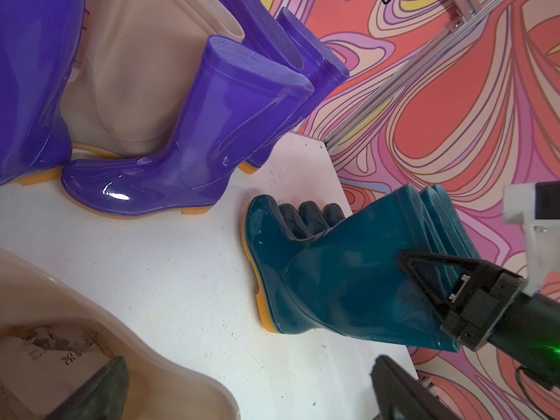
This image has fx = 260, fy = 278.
For alignment with the dark teal rubber boot at 338,279, the direction of travel is right.
The approach depth from the fingertips to the dark teal rubber boot at 338,279 is about 23.0 centimetres.
